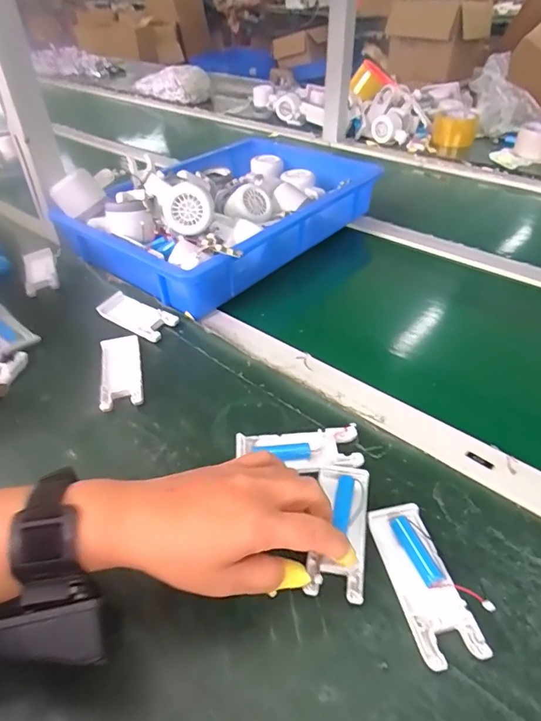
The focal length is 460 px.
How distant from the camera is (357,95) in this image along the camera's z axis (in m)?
1.12

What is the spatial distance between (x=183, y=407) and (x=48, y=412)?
5.21 inches

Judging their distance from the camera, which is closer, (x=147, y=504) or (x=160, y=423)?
(x=147, y=504)

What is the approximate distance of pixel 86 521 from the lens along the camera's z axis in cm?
25.9

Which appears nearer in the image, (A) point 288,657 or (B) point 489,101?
(A) point 288,657

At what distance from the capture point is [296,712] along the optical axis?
0.27 m

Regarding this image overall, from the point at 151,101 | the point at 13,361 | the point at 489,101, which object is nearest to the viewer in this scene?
the point at 13,361

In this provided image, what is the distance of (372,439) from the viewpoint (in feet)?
1.38

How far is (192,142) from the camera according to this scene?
1364mm

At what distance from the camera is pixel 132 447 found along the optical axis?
41.7 centimetres

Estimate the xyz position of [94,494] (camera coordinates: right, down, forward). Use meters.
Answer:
(-0.104, 0.079, 0.275)

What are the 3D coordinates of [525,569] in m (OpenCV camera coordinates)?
(0.182, 0.149, 0.331)

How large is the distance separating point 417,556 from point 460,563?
33mm

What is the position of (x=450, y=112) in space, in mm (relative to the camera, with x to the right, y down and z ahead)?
(411, -567, 1059)

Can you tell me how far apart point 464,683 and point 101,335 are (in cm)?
45.6

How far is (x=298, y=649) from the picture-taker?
29.7 centimetres

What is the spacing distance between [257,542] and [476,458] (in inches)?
8.92

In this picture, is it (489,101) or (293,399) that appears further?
(489,101)

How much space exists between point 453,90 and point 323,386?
3.496 ft

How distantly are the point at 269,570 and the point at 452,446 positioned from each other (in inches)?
8.22

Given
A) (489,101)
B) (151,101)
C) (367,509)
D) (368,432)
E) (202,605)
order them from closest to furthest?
(202,605) < (367,509) < (368,432) < (489,101) < (151,101)

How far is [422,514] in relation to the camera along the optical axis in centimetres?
35.8

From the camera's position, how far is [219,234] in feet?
1.89
